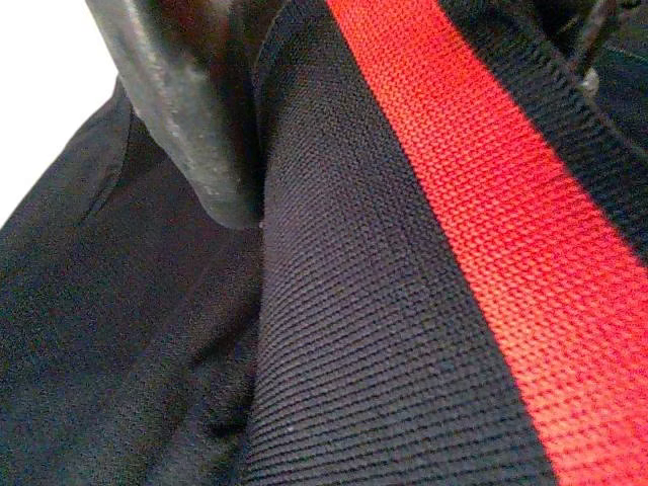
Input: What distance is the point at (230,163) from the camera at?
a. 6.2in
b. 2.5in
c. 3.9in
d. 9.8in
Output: b.
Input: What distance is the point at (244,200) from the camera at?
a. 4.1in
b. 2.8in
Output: b.
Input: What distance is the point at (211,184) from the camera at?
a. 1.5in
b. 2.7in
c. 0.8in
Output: b.
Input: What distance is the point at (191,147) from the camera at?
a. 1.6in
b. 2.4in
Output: b.
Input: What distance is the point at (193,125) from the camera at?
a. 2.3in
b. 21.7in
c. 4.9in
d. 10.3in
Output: a.
